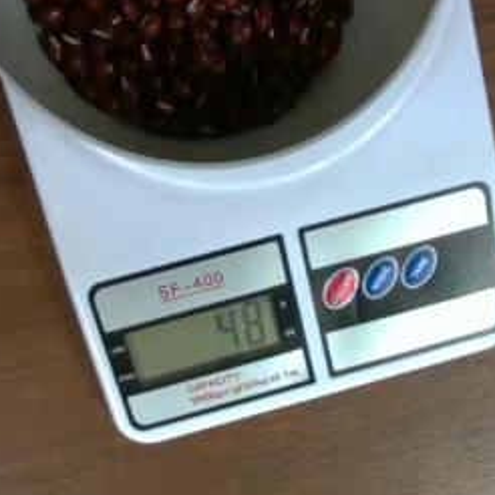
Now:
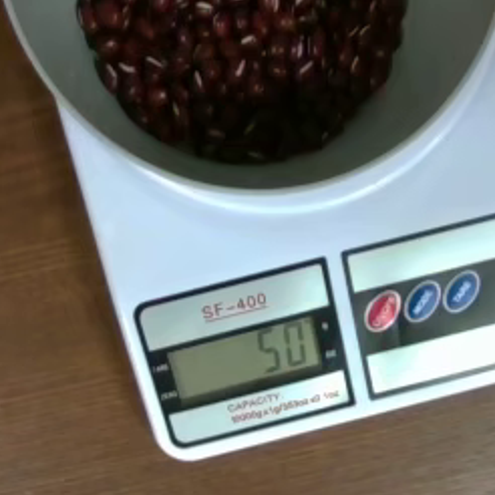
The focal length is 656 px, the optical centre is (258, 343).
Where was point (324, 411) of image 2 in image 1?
[285, 390]
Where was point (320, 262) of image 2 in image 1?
[277, 239]
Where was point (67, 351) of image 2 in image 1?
[21, 334]
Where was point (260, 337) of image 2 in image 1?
[218, 316]
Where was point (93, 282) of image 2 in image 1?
[46, 264]
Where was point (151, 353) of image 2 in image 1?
[107, 334]
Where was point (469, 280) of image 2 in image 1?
[427, 256]
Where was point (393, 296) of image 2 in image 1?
[351, 273]
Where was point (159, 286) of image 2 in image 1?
[113, 266]
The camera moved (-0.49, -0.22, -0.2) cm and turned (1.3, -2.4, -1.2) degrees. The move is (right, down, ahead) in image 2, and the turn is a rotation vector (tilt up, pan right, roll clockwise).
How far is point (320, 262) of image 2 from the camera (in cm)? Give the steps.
In image 1: (277, 239)
Lens distortion: small
Corrected for the turn = (277, 239) rotated by (-1.3, 2.4, 1.2) degrees = (306, 255)
Shift in x = 306 - 320 = -14 px
Pixels from centre = 306 - 258 = 48 px
Depth = (focal length * move right - pixels from centre * move ahead) / shift = (656 * (-0.49) - 48 * (-0.2)) / (-14) = (-321.44 - (-9.6)) / (-14) = -311.84 / (-14) = 22.3 cm
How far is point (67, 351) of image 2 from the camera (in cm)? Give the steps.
In image 1: (21, 334)
Lens distortion: small
Corrected for the turn = (21, 334) rotated by (-1.3, 2.4, 1.2) degrees = (52, 344)
Shift in x = 52 - 67 = -15 px
Pixels from centre = 52 - 258 = -206 px
Depth = (focal length * move right - pixels from centre * move ahead) / shift = (656 * (-0.49) - (-206) * (-0.2)) / (-15) = (-321.44 - 41.2) / (-15) = -362.64 / (-15) = 24.2 cm
